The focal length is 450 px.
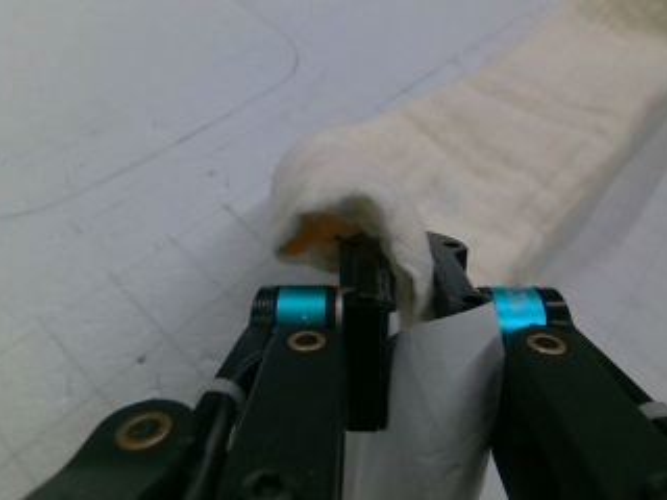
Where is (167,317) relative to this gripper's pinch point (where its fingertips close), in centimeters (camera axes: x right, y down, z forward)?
(-6.1, 1.1, 1.4)

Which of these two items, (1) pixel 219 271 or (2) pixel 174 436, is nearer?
(2) pixel 174 436

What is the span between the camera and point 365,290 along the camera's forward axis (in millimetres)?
87

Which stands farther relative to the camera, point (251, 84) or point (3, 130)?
point (251, 84)

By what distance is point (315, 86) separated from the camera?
189 mm

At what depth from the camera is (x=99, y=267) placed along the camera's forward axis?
132 mm

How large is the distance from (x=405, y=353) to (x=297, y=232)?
4.4 centimetres

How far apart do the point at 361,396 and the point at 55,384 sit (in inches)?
3.14

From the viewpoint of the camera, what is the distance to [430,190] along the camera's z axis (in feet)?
0.53

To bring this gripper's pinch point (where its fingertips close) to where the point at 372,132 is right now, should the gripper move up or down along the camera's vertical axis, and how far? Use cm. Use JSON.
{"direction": "up", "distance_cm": 5.2}

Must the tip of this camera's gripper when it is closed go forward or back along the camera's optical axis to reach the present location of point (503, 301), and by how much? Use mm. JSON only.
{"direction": "back", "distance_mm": 29}

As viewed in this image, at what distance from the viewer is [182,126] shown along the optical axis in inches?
6.55

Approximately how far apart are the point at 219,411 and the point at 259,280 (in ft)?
0.24

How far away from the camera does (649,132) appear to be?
20.8 centimetres

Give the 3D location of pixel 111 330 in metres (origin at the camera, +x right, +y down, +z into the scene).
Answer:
(-0.059, 0.021, 0.123)

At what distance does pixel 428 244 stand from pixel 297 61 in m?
0.13

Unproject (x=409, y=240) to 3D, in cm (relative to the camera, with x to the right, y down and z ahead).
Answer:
(1.6, -0.2, 9.7)

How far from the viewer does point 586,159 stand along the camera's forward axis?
0.17 metres

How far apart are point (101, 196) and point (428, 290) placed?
10.9 centimetres

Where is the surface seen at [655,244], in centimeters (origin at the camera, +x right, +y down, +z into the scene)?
(12.5, -0.2, 16.8)

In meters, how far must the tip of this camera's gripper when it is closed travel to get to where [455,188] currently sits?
0.07

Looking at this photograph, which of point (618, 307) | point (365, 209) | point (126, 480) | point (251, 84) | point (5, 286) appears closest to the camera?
point (126, 480)

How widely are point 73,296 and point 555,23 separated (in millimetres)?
237

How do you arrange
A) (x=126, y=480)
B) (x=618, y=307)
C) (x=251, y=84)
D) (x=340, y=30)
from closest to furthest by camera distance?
1. (x=126, y=480)
2. (x=618, y=307)
3. (x=251, y=84)
4. (x=340, y=30)

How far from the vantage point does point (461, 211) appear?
0.16m

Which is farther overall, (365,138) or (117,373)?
(365,138)

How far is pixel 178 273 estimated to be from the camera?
0.13m
